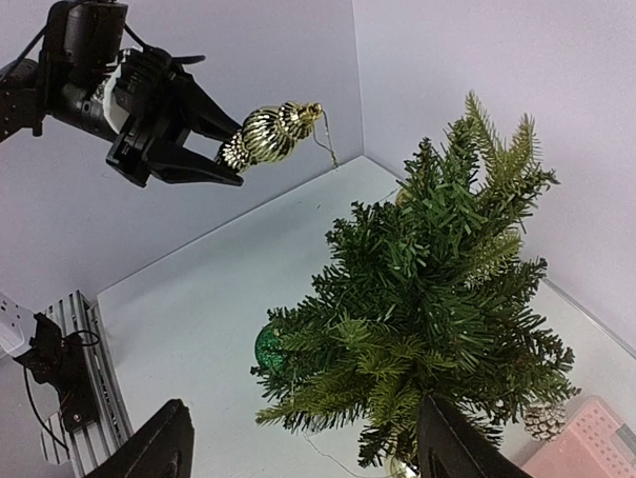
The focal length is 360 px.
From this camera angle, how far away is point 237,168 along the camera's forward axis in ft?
0.882

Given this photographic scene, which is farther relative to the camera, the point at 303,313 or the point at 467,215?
the point at 303,313

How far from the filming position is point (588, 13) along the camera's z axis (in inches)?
11.96

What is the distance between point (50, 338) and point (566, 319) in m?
0.825

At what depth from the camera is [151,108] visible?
0.245 metres

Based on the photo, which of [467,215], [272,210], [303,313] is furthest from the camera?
[272,210]

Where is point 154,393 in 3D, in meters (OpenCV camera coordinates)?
(-0.259, 0.246, 0.501)

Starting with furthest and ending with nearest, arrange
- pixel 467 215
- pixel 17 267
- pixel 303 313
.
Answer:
pixel 17 267 > pixel 303 313 > pixel 467 215

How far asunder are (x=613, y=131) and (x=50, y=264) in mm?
954

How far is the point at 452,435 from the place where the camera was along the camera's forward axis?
0.072 metres

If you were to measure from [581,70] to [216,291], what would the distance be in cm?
68.6

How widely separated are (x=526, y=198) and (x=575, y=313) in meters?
0.489

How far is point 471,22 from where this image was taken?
18.18 inches

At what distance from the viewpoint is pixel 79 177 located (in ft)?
1.717

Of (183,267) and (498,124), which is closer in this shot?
(498,124)

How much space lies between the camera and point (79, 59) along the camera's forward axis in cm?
23.2

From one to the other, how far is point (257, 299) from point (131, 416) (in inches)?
11.56

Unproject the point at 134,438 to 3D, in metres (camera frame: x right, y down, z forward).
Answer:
(-0.043, 0.047, 0.069)

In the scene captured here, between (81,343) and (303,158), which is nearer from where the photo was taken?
(81,343)

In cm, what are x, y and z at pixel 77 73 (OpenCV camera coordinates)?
(-21.0, -14.5, 24.5)

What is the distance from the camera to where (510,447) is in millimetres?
386

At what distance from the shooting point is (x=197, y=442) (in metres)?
0.442

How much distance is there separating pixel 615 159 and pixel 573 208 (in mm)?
116
